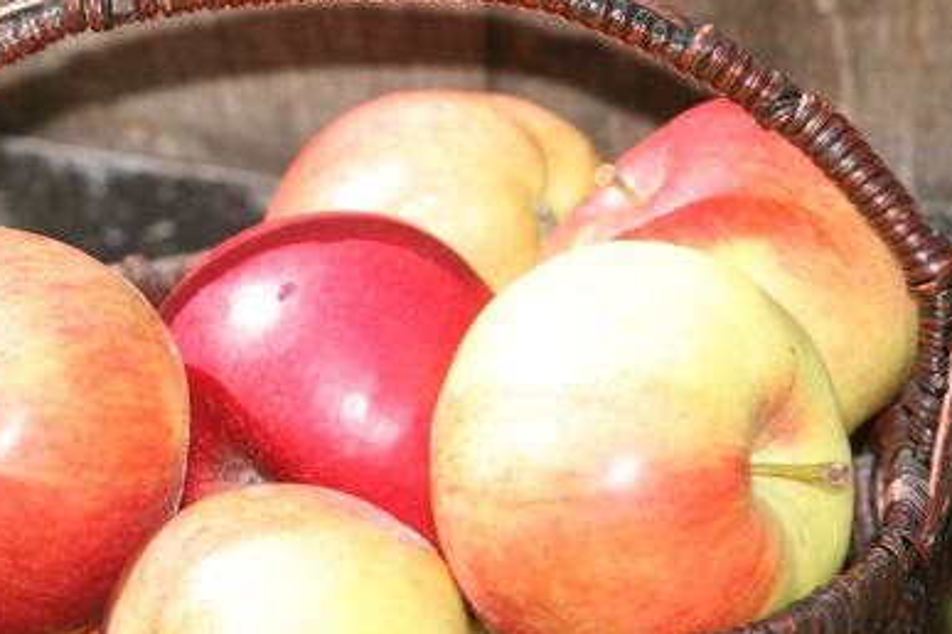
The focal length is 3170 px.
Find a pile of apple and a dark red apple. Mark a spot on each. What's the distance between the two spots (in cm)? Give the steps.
Pile of apple: pixel (355, 416), depth ≈ 61.1 cm
Dark red apple: pixel (323, 357), depth ≈ 61.5 cm
Offset across the image ≈ 1.3 cm
Depth offset = 61.5 - 61.1 = 0.4 cm
Total distance = √(offset across the image² + depth offset²) = √(1.3² + 0.4²) = 1.4 cm
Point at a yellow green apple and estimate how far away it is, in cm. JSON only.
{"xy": [638, 453], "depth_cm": 55.8}
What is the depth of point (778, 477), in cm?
57.7
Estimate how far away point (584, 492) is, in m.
0.561
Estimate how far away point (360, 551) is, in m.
0.572
